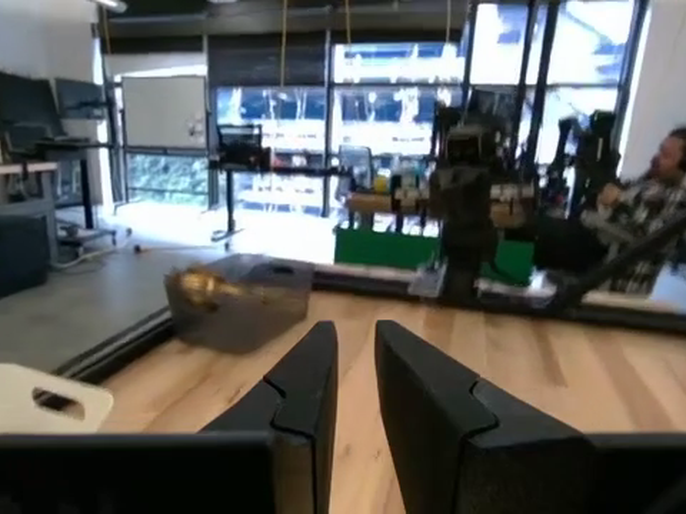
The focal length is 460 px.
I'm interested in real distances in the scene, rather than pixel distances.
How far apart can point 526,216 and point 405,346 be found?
1.789ft

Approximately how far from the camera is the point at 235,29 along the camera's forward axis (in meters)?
4.31

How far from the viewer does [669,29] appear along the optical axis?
3.65 m

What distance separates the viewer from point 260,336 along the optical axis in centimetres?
58.5

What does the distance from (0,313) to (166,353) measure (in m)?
2.77

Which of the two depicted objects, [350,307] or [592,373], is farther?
[350,307]

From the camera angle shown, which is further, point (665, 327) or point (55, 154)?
point (55, 154)

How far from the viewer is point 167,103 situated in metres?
4.48

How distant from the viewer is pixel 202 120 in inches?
174.99

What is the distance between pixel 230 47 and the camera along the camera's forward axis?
4348 mm

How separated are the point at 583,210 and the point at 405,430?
240.7 centimetres

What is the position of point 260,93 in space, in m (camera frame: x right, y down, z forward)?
(-0.787, -1.548, 4.349)

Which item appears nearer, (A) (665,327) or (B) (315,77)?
(A) (665,327)

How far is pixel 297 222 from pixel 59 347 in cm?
249.7

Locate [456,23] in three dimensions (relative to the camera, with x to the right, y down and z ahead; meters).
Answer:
(0.918, -1.909, 3.845)

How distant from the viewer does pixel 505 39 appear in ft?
11.96

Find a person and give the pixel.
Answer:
[666,157]

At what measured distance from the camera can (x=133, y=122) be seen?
180.02 inches
